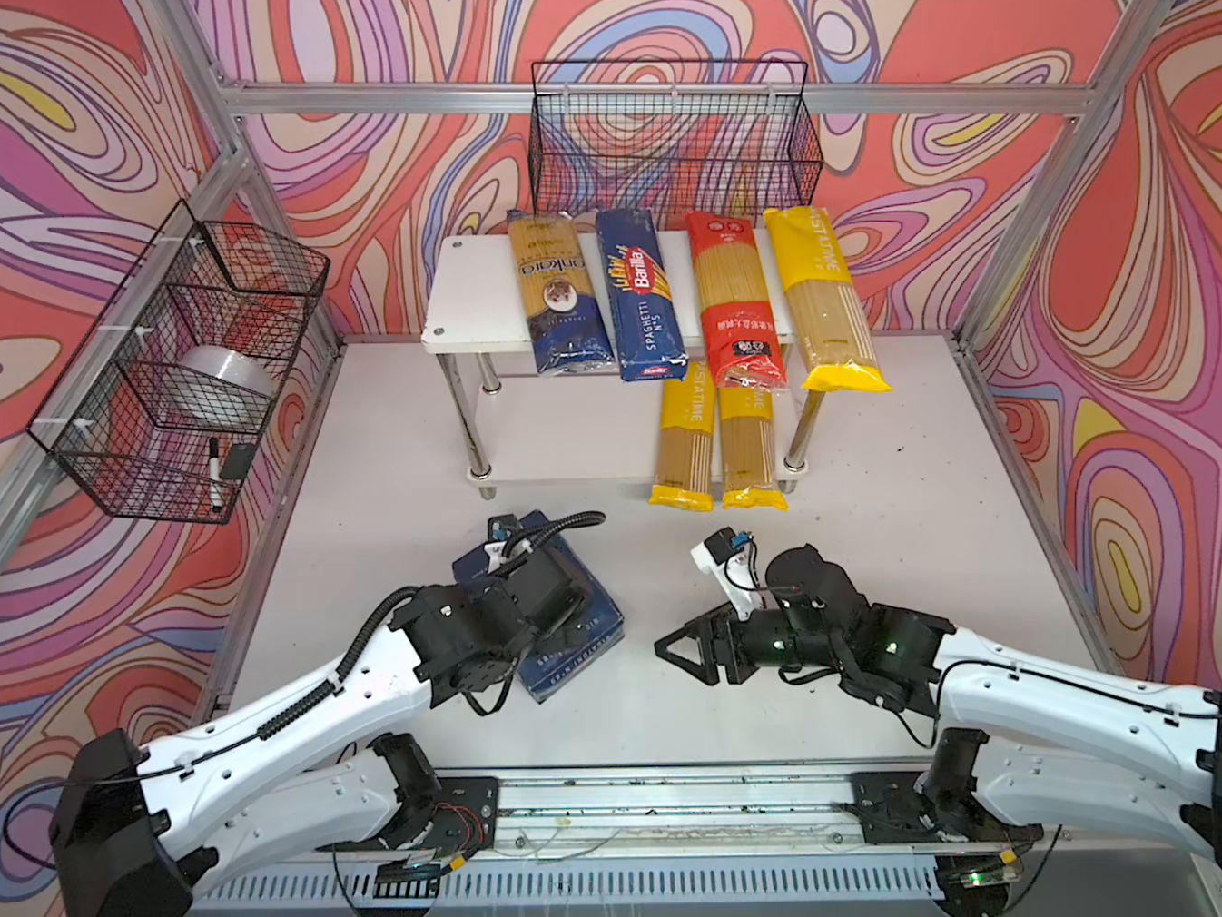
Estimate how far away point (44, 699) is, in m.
0.640
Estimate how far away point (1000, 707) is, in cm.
52.2
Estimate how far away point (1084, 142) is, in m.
0.966
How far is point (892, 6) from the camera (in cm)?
86.3
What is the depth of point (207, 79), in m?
0.868
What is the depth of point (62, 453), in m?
0.616
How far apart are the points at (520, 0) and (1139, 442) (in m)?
0.976
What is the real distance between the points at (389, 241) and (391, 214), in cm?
5.3
